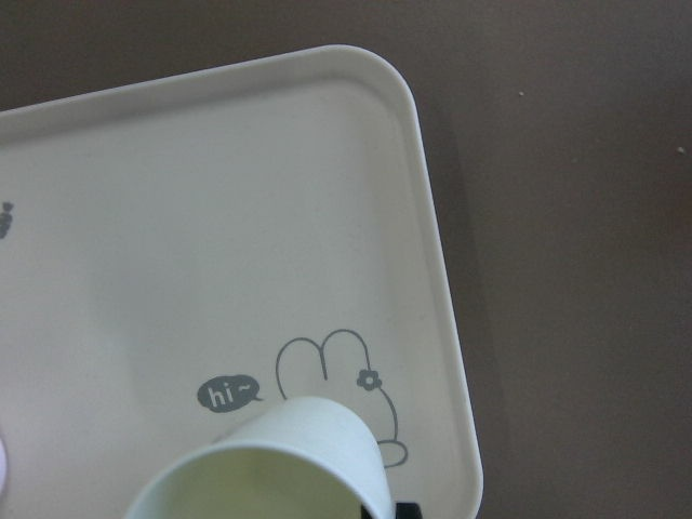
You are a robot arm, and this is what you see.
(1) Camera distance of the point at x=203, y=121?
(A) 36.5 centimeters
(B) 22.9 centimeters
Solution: B
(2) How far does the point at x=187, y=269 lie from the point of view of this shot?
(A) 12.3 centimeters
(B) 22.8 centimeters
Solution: B
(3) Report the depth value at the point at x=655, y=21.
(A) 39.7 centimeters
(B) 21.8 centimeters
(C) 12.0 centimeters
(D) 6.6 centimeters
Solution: B
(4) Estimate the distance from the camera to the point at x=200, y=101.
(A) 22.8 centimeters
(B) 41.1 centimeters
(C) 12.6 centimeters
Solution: A
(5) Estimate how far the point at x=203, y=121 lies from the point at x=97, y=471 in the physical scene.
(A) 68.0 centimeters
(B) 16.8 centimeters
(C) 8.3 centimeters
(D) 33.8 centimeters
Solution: B
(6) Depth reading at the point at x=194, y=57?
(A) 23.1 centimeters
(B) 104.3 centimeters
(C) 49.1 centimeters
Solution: A
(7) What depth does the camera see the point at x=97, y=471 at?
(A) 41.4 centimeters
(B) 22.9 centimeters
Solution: B
